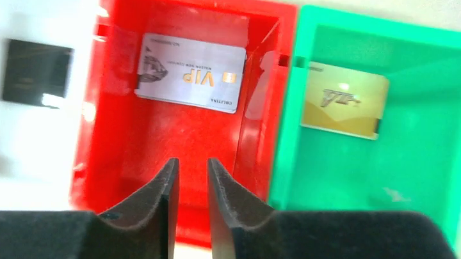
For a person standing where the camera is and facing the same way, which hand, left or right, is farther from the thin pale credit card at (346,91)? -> Left
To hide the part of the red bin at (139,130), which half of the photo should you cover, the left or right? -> Left
